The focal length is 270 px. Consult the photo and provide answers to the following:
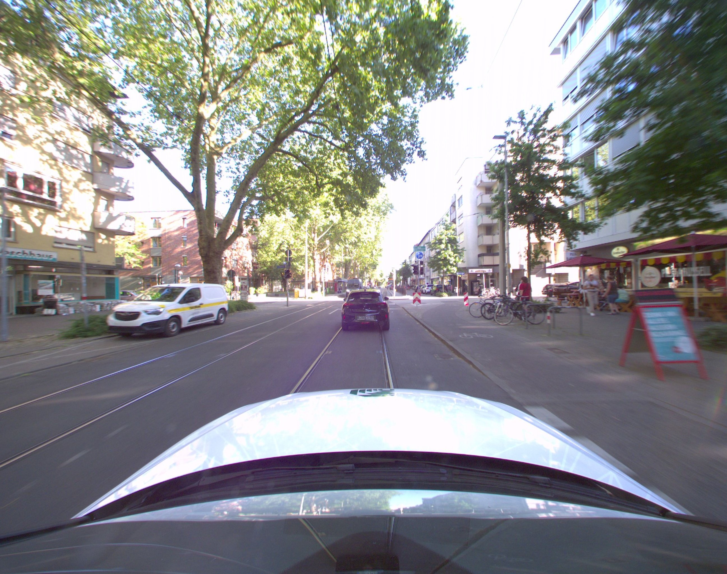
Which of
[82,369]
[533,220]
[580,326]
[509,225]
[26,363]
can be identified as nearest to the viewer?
[82,369]

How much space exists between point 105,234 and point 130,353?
1974 centimetres

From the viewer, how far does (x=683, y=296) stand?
1027cm

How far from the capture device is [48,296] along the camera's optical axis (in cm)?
1691

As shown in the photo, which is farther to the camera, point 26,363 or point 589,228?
point 589,228

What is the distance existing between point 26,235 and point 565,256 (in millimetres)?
31797

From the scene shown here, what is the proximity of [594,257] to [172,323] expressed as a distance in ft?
65.7

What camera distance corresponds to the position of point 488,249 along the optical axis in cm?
3858

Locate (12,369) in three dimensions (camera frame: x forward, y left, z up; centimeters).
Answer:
(551, 722, -169)

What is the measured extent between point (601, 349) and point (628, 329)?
1.40 m

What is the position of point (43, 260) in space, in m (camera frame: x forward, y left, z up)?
(15.71, 18.79, 1.40)

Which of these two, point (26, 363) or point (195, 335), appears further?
point (195, 335)

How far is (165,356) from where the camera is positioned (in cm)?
628

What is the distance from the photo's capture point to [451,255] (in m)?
34.5

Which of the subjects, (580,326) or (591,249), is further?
(591,249)

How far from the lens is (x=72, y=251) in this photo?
1793 centimetres

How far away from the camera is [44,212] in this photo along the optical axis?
1647 cm

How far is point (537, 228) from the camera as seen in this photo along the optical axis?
1458cm

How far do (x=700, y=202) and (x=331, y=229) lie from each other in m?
18.3

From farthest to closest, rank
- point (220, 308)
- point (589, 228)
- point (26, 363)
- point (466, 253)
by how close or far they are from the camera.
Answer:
point (466, 253), point (589, 228), point (220, 308), point (26, 363)

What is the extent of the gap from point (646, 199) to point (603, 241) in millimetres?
10470

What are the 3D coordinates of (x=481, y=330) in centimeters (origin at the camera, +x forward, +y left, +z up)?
(855, -355, -139)

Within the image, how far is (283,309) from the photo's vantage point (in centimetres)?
2015
